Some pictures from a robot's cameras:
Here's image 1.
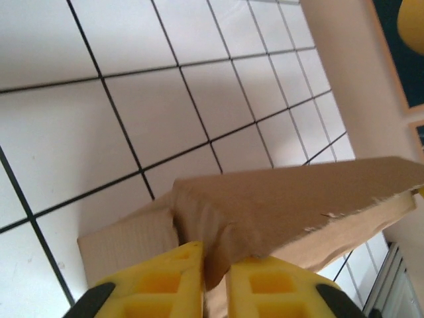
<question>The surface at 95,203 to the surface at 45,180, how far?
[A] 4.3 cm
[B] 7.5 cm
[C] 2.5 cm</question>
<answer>A</answer>
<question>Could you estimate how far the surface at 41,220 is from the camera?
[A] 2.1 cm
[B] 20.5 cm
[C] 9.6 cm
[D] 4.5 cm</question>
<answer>B</answer>
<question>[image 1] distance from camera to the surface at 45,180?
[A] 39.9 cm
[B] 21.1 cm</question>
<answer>B</answer>
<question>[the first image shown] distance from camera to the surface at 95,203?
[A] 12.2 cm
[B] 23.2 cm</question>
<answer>B</answer>
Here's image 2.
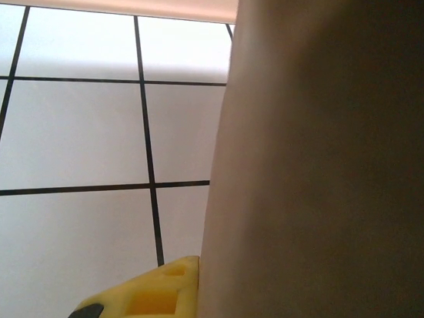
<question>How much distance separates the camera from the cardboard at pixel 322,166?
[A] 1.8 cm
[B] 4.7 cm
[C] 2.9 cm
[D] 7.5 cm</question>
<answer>B</answer>
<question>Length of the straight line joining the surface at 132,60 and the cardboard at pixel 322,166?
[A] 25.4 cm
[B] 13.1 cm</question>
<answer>A</answer>
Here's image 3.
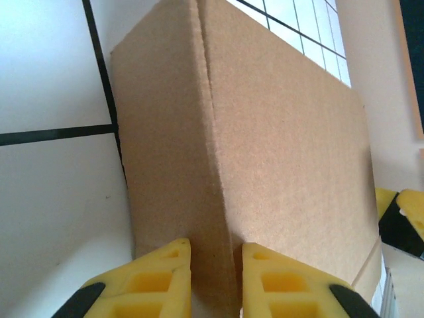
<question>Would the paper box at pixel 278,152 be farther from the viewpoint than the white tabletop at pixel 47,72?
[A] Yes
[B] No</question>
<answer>A</answer>
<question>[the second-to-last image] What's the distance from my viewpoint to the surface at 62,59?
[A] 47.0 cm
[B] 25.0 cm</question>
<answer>B</answer>
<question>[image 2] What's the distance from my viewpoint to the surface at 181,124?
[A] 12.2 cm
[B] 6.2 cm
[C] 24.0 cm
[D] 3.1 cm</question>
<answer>C</answer>
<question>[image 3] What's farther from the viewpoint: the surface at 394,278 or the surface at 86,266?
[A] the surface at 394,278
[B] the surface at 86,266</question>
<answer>A</answer>
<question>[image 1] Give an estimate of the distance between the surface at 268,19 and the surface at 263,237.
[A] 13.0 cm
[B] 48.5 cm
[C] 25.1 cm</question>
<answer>B</answer>
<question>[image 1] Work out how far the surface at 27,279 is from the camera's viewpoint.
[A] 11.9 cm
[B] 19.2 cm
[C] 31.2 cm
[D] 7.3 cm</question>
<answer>B</answer>
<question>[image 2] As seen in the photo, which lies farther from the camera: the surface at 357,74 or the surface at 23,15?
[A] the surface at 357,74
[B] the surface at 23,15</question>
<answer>B</answer>
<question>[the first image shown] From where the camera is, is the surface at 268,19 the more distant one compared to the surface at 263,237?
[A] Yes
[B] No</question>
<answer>A</answer>
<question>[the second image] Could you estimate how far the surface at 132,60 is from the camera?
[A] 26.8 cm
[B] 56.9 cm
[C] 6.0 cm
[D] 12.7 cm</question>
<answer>A</answer>
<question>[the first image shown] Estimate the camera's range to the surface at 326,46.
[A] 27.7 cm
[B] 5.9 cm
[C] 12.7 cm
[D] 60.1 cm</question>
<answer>D</answer>
